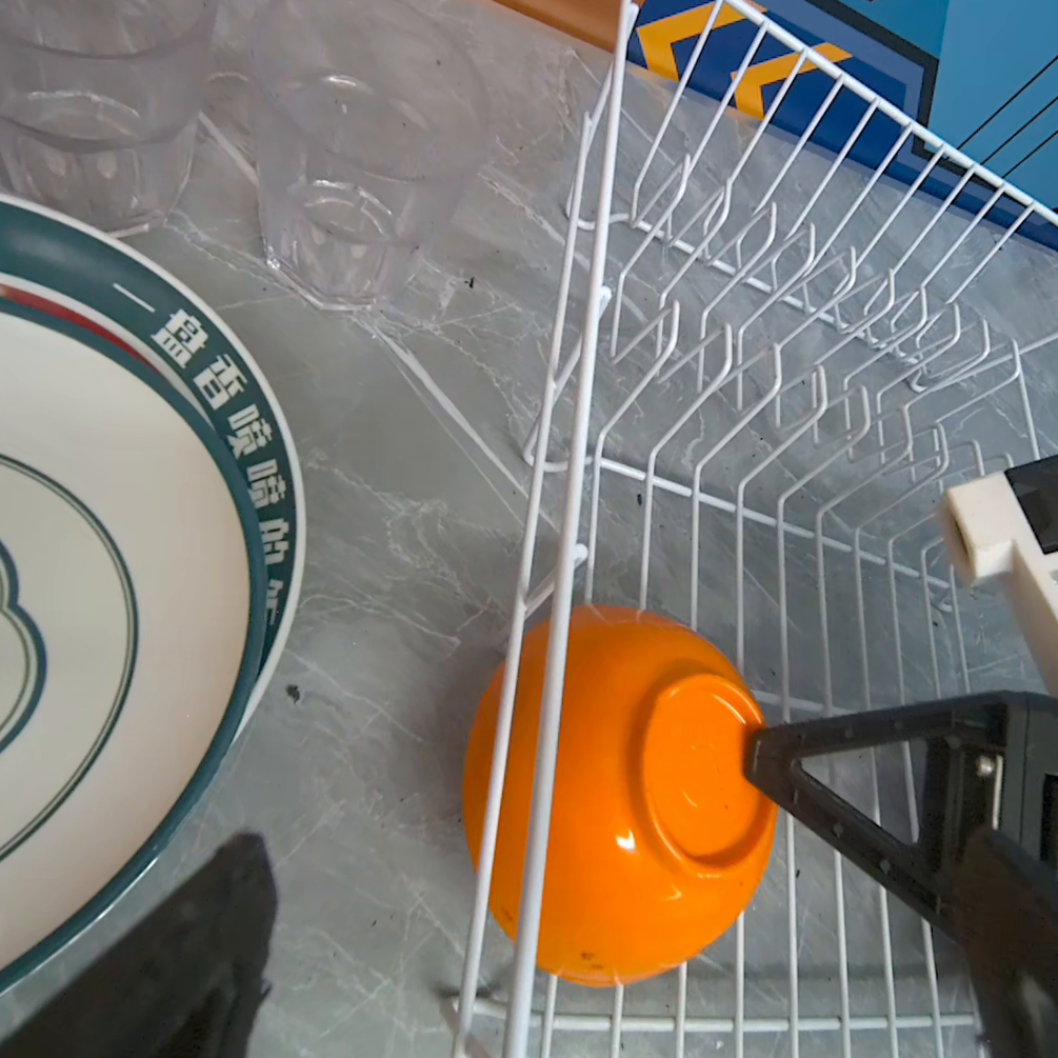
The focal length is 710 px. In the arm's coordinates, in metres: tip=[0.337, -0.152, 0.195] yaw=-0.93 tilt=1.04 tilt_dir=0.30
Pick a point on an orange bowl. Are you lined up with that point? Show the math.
Orange bowl: at (658, 825)
Going straight down, the gripper lands at: (345, 873)
Gap right in the picture ~ 0.067 m
Gap up in the picture ~ 0.011 m
Picture right, in the arm's axes = (cos(yaw), sin(yaw)) = (cos(-0.93), sin(-0.93)) = (0.598, -0.802)
Picture up, in the arm's axes = (-sin(yaw), cos(yaw)) = (0.802, 0.598)
Move = gap right * picture right + gap up * picture up = 0.067 * (0.598, -0.802) + 0.011 * (0.802, 0.598) = (0.049, -0.047) m
New position = tip + move = (0.337, -0.152) + (0.049, -0.047) = (0.386, -0.199) m
Distance to move = sqrt(0.049**2 + (-0.047)**2) = 0.068 m
Lined up (within 0.02 m)? 0.068 >= 0.02, so no
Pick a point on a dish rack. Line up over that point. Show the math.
Dish rack: at (833, 338)
Going straight down, the gripper lands at: (345, 873)
Gap right in the picture ~ 0.266 m
Gap up in the picture ~ 0.295 m
Picture right, in the arm's axes = (cos(yaw), sin(yaw)) = (cos(-0.93), sin(-0.93)) = (0.598, -0.802)
Picture up, in the arm's axes = (-sin(yaw), cos(yaw)) = (0.802, 0.598)
Move = gap right * picture right + gap up * picture up = 0.266 * (0.598, -0.802) + 0.295 * (0.802, 0.598) = (0.396, -0.037) m
New position = tip + move = (0.337, -0.152) + (0.396, -0.037) = (0.733, -0.189) m
Distance to move = sqrt(0.396**2 + (-0.037)**2) = 0.398 m
Lined up before the move (within 0.02 m)? 0.398 >= 0.02, so no
